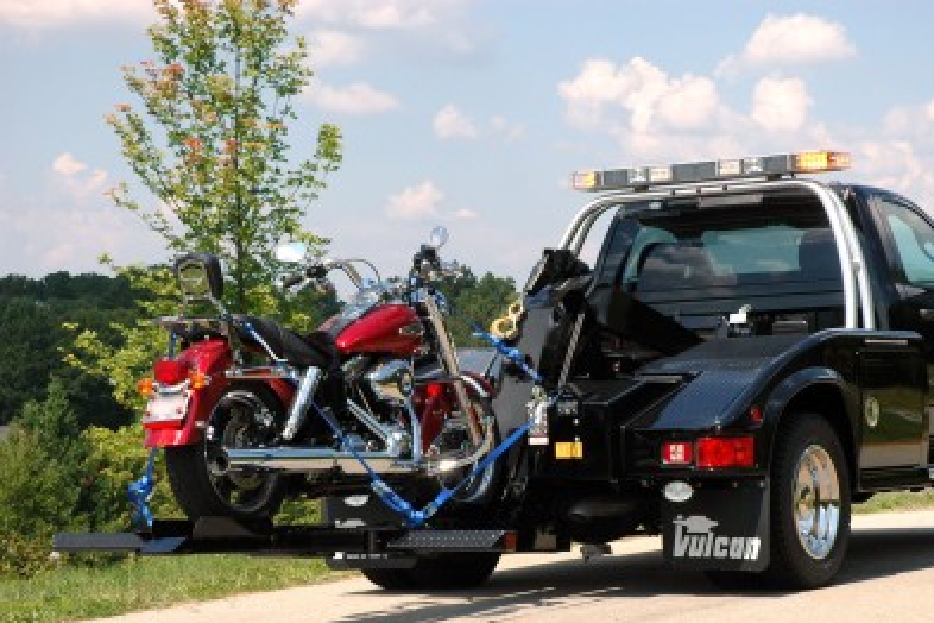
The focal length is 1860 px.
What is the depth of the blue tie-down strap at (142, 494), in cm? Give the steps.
Edge pixels: (149, 449), (146, 529)
Physical size ≈ 34.8 cm
Size in pixels = √((149 − 146)² + (529 − 449)²) = 80 px
Depth = focal length × physical size / size in pixels = 1860 × 34.8 / 80 = 809.1 cm
